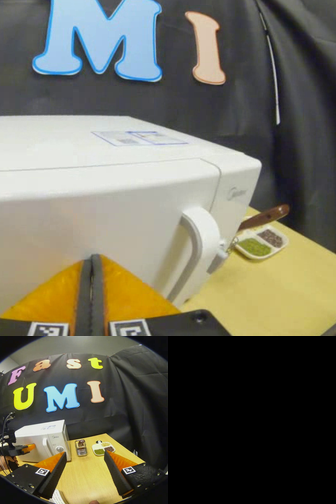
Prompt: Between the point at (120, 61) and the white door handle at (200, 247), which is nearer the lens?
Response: The white door handle at (200, 247)

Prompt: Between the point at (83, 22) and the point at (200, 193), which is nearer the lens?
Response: The point at (200, 193)

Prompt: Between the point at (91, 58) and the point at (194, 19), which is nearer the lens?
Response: The point at (91, 58)

